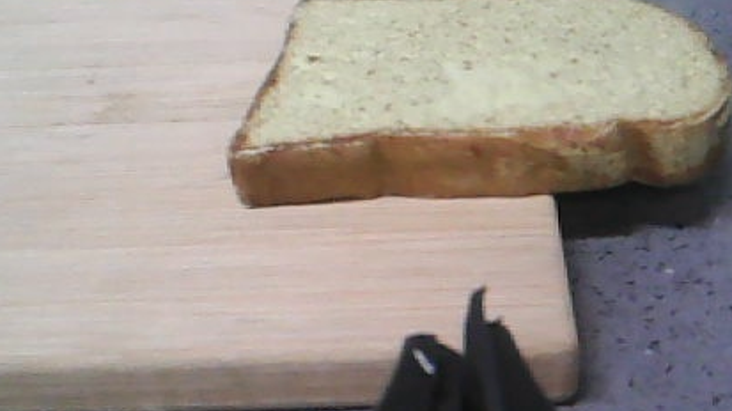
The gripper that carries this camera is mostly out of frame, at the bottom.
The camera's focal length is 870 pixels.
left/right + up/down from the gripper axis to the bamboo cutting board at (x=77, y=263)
10 centimeters left; 3 centimeters down
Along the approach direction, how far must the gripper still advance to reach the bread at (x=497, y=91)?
15 centimeters
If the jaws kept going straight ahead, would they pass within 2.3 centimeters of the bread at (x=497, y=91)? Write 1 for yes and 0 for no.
1
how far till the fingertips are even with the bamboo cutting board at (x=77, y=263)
10 centimeters
